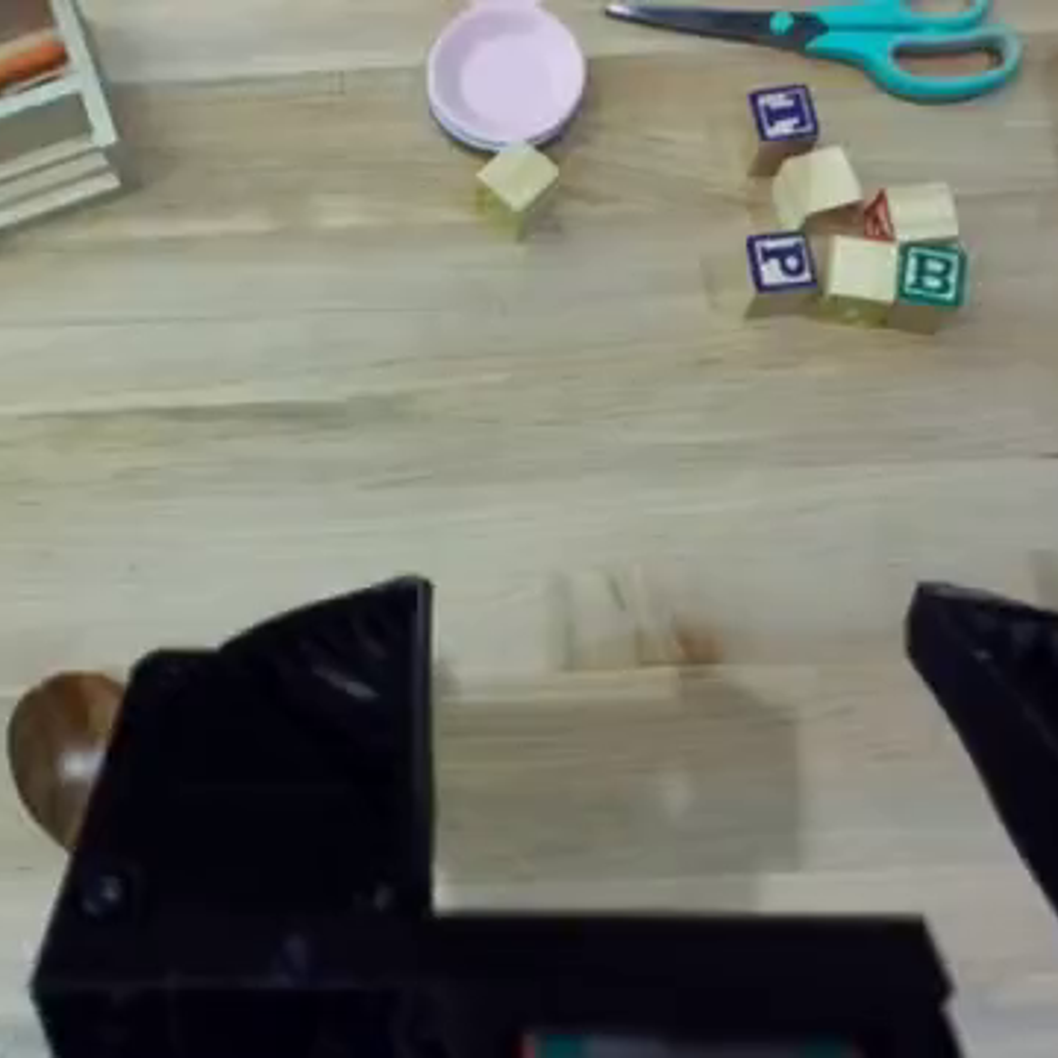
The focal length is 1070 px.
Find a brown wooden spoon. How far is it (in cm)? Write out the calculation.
Pixel: (66, 715)
Edges: (32, 814), (78, 675)
Size in pixels = sqrt((78 - 32)^2 + (814 - 675)^2) = 146 px
Actual size: about 6.3 cm
Depth = focal length * actual size / size in pixels = 1070 * 6.3 / 146 = 46.2 cm
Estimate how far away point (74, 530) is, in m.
0.52
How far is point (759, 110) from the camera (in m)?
0.52
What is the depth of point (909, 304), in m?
0.50
